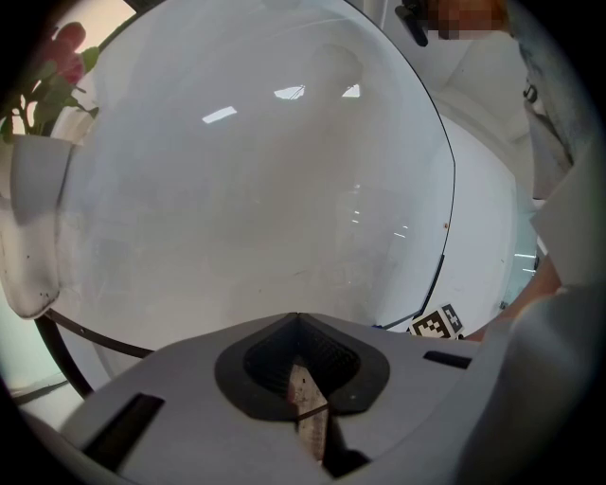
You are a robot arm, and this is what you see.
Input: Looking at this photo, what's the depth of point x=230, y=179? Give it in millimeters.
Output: Maybe 111 mm.
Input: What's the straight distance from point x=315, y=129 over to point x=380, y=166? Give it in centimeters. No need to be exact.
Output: Straight line: 12 cm.
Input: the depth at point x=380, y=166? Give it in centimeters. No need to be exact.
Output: The depth is 19 cm.
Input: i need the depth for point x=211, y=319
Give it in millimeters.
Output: Approximately 127 mm.
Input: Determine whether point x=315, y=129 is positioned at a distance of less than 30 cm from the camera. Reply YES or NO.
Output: YES
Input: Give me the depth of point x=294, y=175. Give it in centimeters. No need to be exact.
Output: Roughly 14 cm from the viewpoint.
